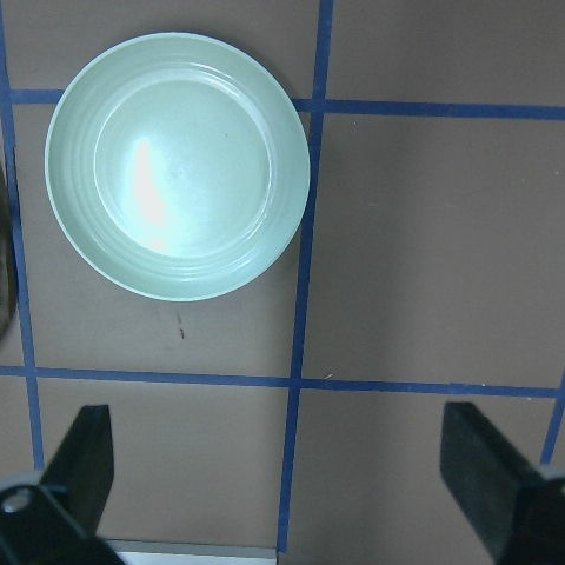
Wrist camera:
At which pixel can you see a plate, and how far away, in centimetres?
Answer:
(177, 165), 42.3 centimetres
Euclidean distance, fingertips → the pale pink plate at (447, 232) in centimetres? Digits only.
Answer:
no pale pink plate visible
